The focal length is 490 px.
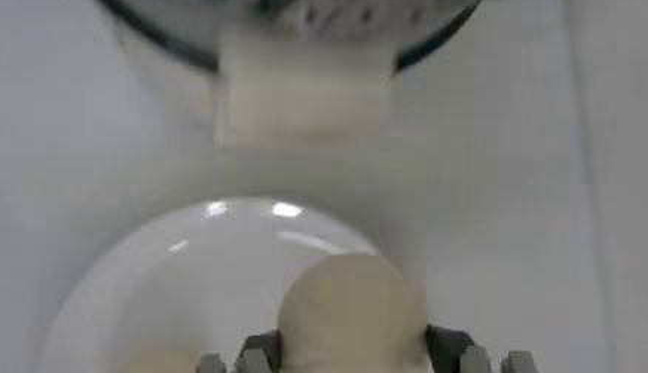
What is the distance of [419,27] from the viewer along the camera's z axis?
234mm

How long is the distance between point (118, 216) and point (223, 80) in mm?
214

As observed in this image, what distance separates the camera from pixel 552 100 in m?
0.488

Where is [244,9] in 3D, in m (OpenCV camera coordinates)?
(-0.034, -0.074, 0.215)

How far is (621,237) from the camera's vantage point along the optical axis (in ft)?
1.501

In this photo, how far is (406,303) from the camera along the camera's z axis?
0.705 ft

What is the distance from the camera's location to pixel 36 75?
405 millimetres

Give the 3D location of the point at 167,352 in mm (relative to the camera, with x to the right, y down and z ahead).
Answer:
(-125, 133, 383)

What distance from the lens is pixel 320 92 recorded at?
0.784 feet

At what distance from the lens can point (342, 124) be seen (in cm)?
24.5

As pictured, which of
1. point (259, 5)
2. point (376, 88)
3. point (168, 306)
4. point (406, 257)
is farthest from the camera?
point (406, 257)

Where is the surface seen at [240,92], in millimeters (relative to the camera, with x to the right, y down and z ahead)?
(-39, -43, 231)

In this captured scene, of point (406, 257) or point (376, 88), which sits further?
point (406, 257)

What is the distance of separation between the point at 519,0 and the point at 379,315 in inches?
16.21

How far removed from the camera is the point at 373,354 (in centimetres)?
20.2

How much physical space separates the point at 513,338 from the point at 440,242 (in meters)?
0.114

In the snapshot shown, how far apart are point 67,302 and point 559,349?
432mm

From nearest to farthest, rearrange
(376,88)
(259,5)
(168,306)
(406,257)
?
(259,5), (376,88), (168,306), (406,257)

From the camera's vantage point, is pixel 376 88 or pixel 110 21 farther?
pixel 110 21

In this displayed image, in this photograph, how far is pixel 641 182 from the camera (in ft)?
1.425

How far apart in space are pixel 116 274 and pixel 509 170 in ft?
1.178

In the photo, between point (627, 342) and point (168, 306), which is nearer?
point (168, 306)

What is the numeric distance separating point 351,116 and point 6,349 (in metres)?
0.326
